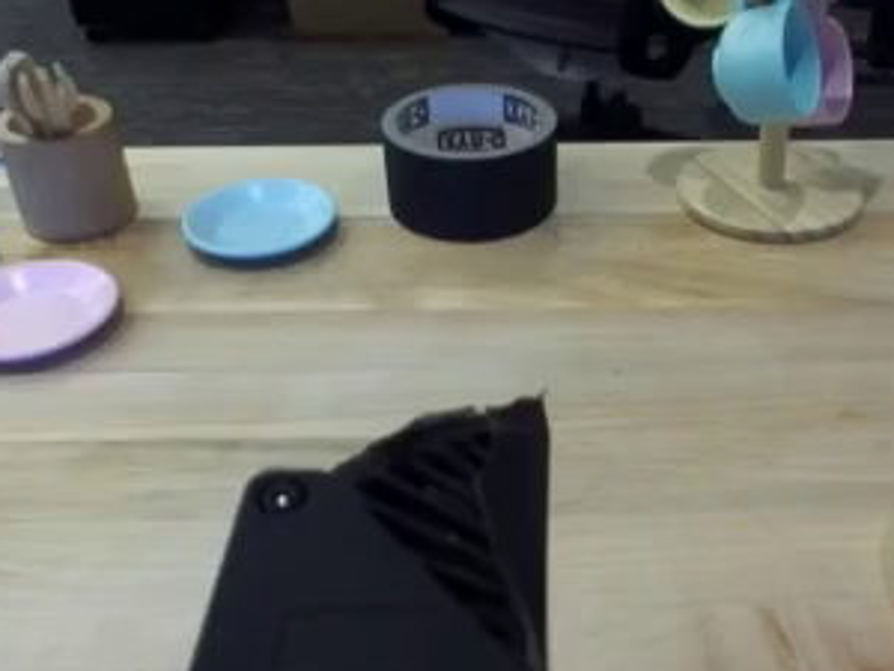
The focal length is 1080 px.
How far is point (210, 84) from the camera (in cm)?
255.2
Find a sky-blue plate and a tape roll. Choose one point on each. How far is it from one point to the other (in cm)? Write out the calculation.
Sky-blue plate: at (263, 219), depth ≈ 58.3 cm
Tape roll: at (469, 129), depth ≈ 61.6 cm
Offset in the image plane ≈ 12.1 cm
Depth offset = 61.6 − 58.3 = 3.3 cm
Distance = √(offset in the image plane² + depth offset²) = √(12.1² + 3.3²) = 12.5 cm
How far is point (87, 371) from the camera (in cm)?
48.2
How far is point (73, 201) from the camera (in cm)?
56.0
